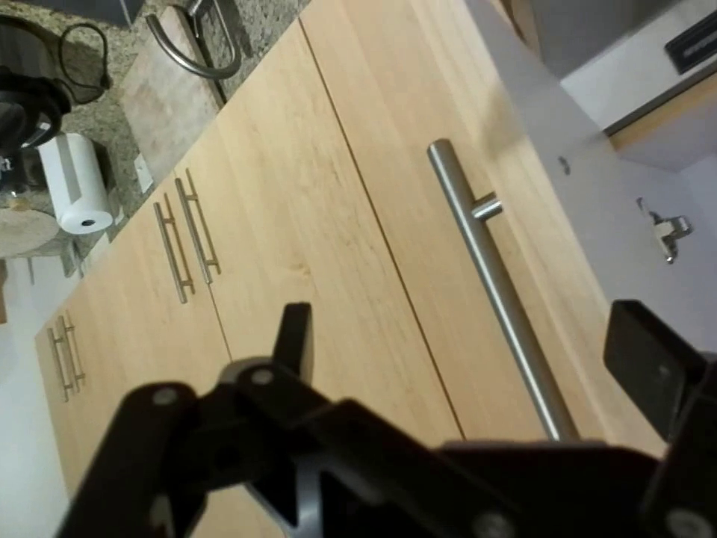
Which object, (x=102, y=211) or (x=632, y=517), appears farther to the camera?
(x=102, y=211)

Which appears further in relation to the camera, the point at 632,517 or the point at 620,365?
the point at 620,365

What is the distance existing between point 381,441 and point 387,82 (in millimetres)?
617

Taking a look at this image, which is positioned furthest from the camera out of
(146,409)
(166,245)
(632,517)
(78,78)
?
(78,78)

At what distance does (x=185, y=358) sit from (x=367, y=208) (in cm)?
50.5

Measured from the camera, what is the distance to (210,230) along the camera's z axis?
91.2 cm

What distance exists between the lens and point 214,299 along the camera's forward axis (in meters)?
0.918

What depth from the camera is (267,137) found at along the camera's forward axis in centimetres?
80.1

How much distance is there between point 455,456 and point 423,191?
55.0 centimetres

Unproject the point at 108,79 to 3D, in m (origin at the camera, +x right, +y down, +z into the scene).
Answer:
(-0.678, -0.514, 1.493)

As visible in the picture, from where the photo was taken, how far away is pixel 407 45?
0.629 m

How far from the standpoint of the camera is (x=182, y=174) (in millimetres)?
958

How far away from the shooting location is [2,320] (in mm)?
2611

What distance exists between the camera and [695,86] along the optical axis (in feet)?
1.546

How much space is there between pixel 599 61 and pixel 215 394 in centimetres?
49.9

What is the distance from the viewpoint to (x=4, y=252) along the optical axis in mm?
1996

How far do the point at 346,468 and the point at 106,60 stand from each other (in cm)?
160.1

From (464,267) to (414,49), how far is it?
0.254 metres

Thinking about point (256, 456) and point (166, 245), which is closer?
point (256, 456)

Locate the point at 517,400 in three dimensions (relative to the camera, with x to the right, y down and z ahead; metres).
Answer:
(0.166, 0.138, 0.571)

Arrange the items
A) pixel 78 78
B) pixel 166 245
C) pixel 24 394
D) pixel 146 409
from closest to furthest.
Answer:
pixel 146 409 → pixel 166 245 → pixel 78 78 → pixel 24 394

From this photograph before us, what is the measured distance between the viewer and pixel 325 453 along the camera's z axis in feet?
0.287

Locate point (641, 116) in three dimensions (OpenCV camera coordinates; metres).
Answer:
(0.259, -0.139, 0.500)
